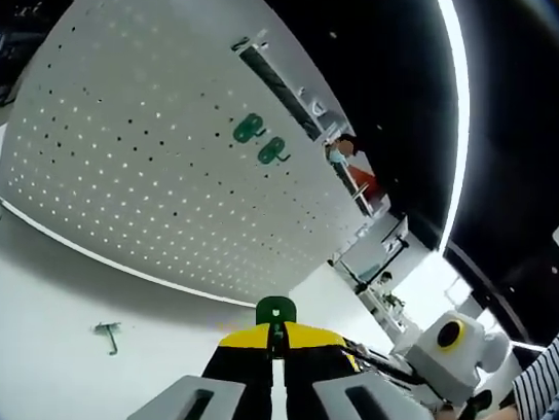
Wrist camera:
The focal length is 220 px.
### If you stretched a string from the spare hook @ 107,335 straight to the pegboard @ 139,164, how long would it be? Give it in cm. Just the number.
23.7

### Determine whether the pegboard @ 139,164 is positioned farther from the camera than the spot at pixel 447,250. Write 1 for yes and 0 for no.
0

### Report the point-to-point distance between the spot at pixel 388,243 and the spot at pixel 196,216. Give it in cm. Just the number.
205.8

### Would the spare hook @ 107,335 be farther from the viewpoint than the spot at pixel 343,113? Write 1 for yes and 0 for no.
0

